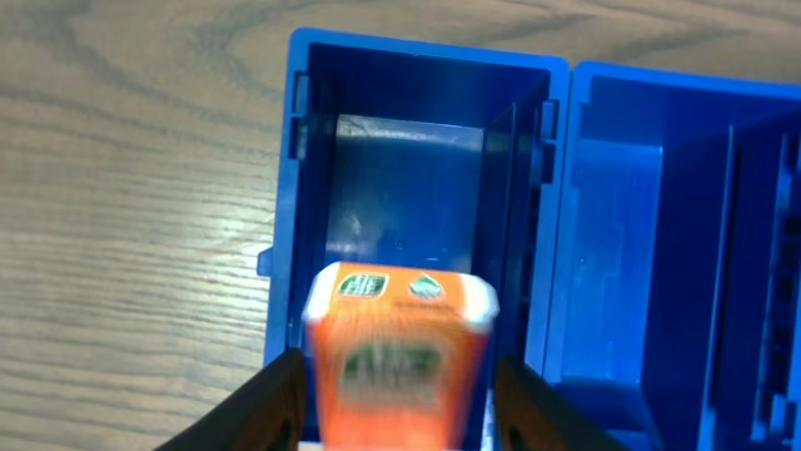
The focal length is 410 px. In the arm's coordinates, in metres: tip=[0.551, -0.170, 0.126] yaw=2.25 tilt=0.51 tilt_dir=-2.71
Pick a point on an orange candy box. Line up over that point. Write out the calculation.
Orange candy box: pixel (399, 337)
Spot straight below the gripper: (392, 376)
Error right in the image ≈ -0.001 m
Error up in the image ≈ 0.015 m
Image right, in the arm's axes = (cos(yaw), sin(yaw)) = (cos(2.25), sin(2.25)) = (-0.628, 0.778)
Image up, in the arm's axes = (-sin(yaw), cos(yaw)) = (-0.778, -0.628)
Move = error right * image right + error up * image up = -0.001 * (-0.628, 0.778) + 0.015 * (-0.778, -0.628) = (-0.011, -0.010) m
Goal = tip + move = (0.551, -0.170) + (-0.011, -0.010) = (0.540, -0.180) m
Length of the move = sqrt((-0.011)^2 + (-0.010)^2) = 0.015 m
Lined up to begin with (within 0.02 m)? 0.015 < 0.02, so yes
